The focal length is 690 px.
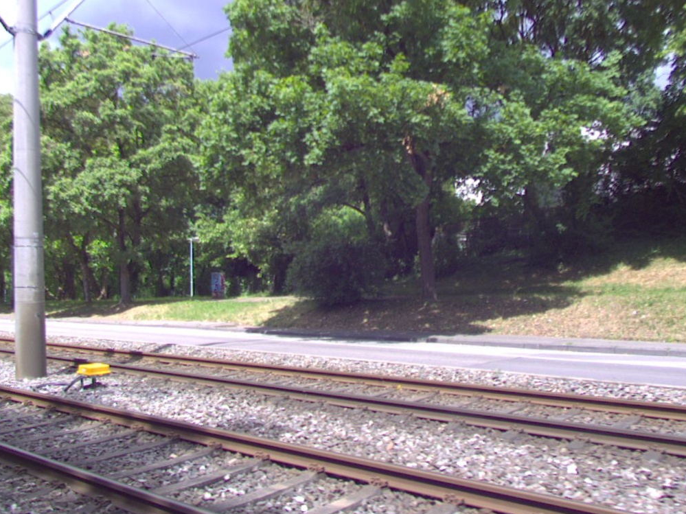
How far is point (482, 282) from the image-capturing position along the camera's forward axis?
27315 millimetres

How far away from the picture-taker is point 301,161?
15.4 metres

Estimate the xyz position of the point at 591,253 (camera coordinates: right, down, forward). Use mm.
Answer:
(9427, -130, 26030)

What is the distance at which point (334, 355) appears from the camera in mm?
13840

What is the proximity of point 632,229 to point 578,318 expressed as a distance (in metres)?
11.7

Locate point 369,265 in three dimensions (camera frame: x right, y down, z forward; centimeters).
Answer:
(92, 27, 2332)

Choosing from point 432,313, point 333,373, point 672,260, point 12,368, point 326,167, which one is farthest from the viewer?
point 672,260

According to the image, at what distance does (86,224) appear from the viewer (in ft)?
96.4

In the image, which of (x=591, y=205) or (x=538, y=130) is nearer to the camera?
(x=538, y=130)

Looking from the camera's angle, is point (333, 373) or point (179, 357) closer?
point (333, 373)

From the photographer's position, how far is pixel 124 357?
14131 millimetres

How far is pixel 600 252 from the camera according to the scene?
25886 millimetres

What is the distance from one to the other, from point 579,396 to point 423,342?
8.85m

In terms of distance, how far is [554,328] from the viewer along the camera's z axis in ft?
55.2

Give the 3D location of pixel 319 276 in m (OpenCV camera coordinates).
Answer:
(-0.76, 0.64, 22.27)

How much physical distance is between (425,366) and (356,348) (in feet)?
13.9

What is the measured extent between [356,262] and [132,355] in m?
9.63

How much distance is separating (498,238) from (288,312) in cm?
1252

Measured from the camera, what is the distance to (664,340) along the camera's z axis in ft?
48.2

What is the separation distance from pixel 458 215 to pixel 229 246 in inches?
751

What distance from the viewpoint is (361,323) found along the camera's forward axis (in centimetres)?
2102

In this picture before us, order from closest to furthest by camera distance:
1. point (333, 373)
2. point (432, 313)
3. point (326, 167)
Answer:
point (333, 373)
point (326, 167)
point (432, 313)

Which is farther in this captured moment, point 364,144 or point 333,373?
point 364,144
